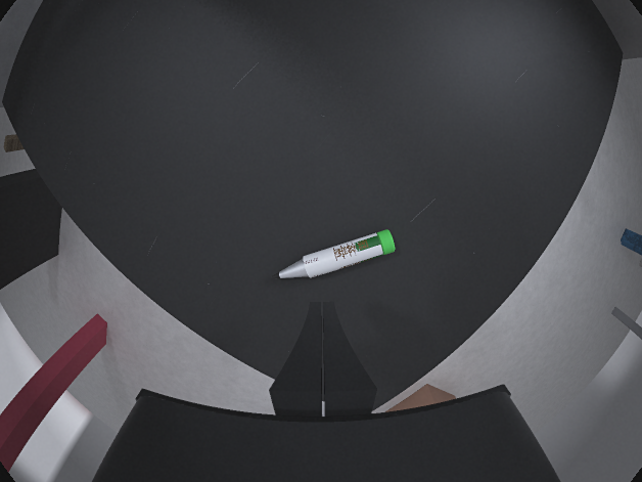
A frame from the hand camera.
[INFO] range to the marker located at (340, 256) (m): 0.161
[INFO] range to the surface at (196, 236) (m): 0.176
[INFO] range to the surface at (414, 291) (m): 0.187
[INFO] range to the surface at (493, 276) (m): 0.183
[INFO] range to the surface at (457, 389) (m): 1.124
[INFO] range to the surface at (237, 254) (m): 0.180
